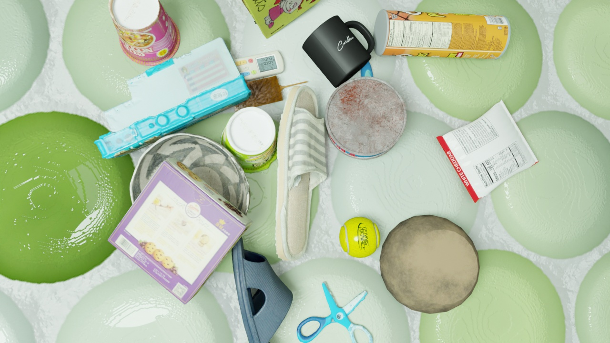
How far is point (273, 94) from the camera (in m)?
0.718
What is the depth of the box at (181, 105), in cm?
67.3
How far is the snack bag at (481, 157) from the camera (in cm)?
76.2
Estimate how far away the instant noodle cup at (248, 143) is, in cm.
67.2
